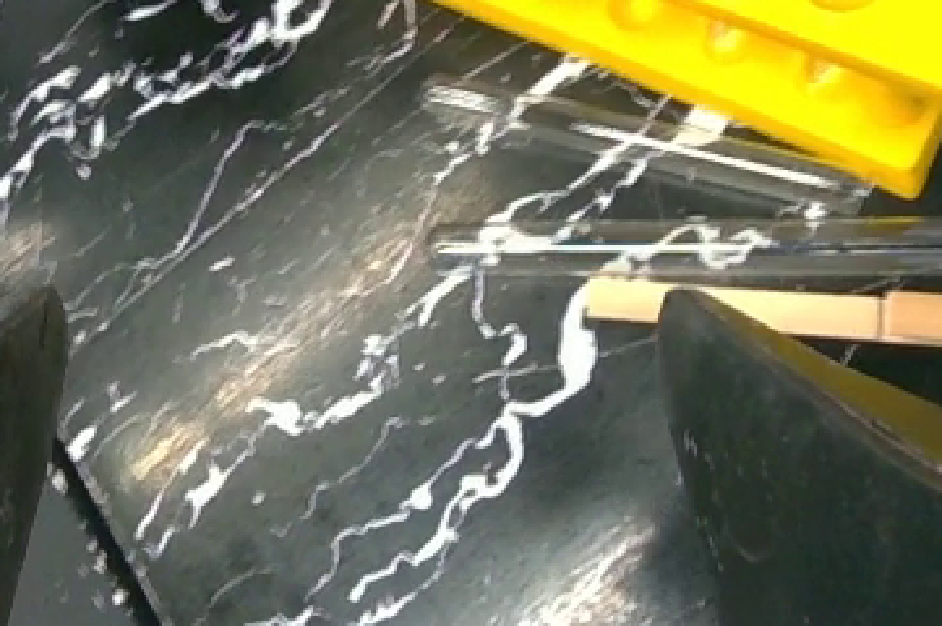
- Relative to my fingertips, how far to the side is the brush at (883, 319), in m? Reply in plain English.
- The TCP must translate sideways to align with the brush at (883, 319), by 0.152m right.
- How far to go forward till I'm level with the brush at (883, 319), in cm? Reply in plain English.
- Along the gripper's pointing direction, the brush at (883, 319) lies ahead of the fingertips by 7.8cm.
